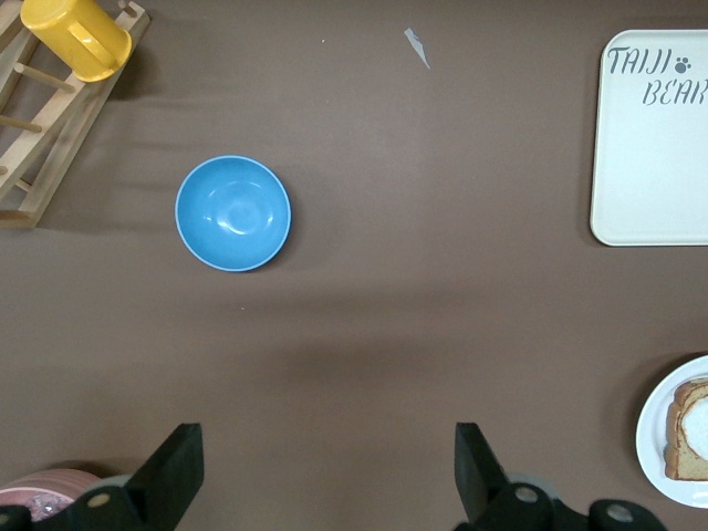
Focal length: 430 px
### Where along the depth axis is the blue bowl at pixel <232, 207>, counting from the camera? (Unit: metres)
0.540 metres

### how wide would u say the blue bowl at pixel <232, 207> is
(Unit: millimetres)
136 millimetres

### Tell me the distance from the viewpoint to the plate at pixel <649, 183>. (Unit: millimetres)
557 millimetres

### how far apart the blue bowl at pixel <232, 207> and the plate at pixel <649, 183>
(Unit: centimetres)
54.2 centimetres

